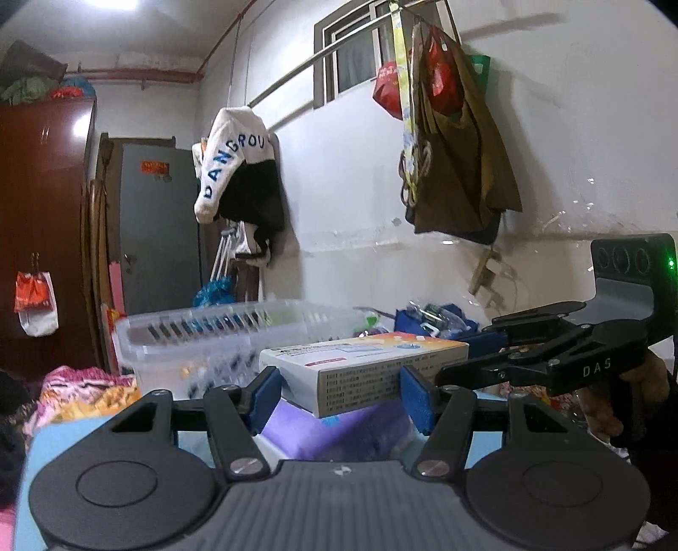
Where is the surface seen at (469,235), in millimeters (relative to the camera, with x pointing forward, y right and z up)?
(750, 332, 168)

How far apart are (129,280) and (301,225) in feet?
5.589

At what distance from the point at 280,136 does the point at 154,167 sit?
1469 millimetres

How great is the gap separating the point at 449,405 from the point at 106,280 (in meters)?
2.759

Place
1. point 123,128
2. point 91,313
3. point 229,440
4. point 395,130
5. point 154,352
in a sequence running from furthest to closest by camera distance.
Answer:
point 123,128 > point 91,313 > point 395,130 > point 154,352 > point 229,440

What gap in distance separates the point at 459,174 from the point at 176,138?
285.5 centimetres

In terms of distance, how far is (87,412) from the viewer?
0.695 meters

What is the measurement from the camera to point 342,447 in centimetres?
22.5

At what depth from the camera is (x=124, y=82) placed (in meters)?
1.937

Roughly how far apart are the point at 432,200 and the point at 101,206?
103.61 inches

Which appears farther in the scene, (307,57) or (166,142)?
(166,142)

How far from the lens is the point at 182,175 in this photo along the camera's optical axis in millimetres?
2372

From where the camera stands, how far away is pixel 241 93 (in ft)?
5.861

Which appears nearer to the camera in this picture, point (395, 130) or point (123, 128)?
point (395, 130)

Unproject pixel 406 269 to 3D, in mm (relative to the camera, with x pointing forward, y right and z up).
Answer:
(1048, 226, 106)

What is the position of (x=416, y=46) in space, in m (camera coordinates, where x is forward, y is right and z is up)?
(0.660, 0.218, 0.721)

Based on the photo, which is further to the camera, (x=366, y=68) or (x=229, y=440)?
(x=366, y=68)

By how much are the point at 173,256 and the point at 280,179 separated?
1455 millimetres

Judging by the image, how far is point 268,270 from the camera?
5.578 feet

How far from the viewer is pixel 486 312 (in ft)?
2.797

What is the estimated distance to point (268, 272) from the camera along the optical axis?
1.694 meters

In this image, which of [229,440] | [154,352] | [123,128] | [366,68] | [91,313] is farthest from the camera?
[123,128]

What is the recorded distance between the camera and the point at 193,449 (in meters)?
0.256
